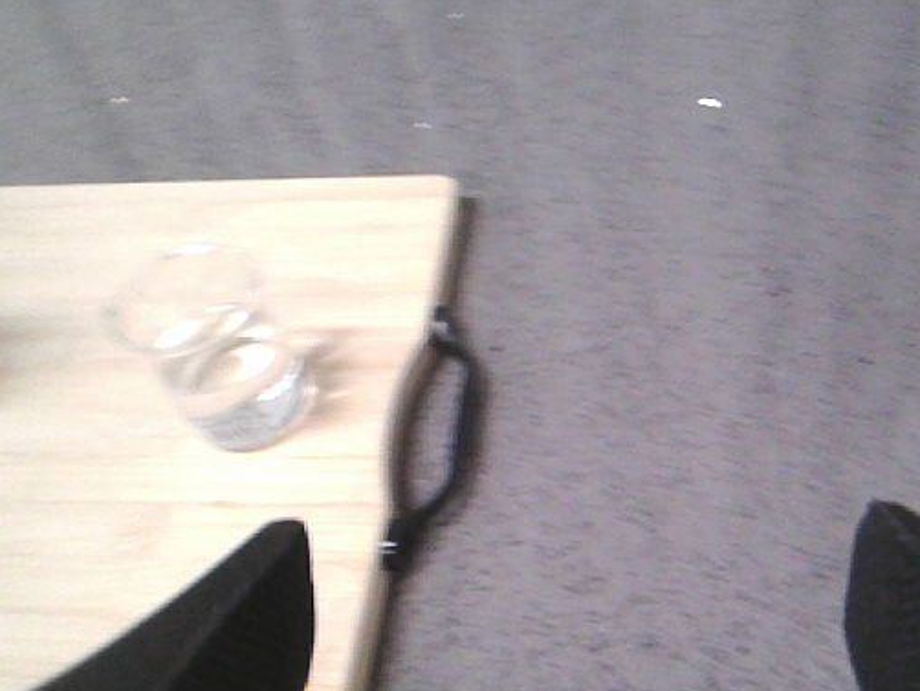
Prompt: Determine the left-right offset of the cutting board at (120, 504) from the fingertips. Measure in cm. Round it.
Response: left 16

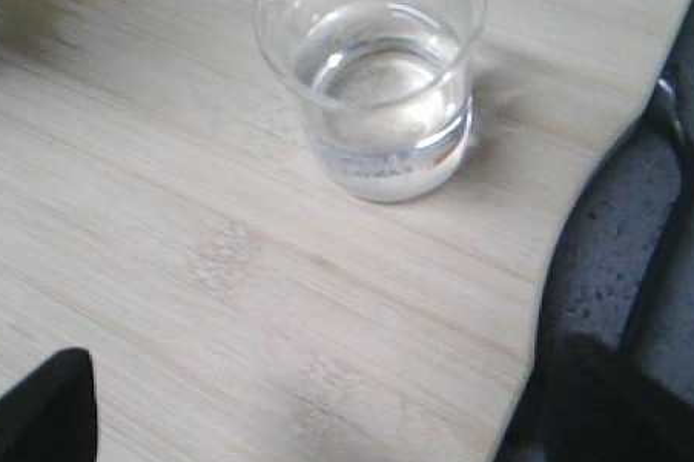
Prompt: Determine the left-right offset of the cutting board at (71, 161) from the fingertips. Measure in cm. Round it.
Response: left 7

